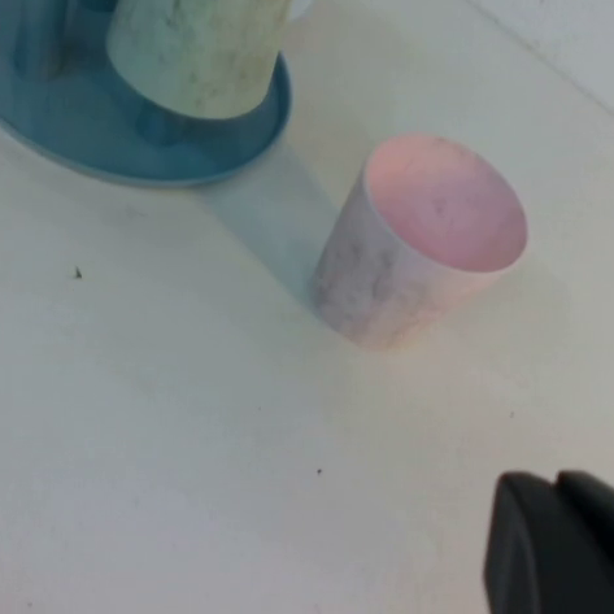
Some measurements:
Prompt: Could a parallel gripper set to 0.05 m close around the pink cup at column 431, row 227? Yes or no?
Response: No.

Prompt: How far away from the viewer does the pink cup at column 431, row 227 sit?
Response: 15.1 in, roughly.

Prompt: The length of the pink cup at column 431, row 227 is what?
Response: I'd say 4.0 in.

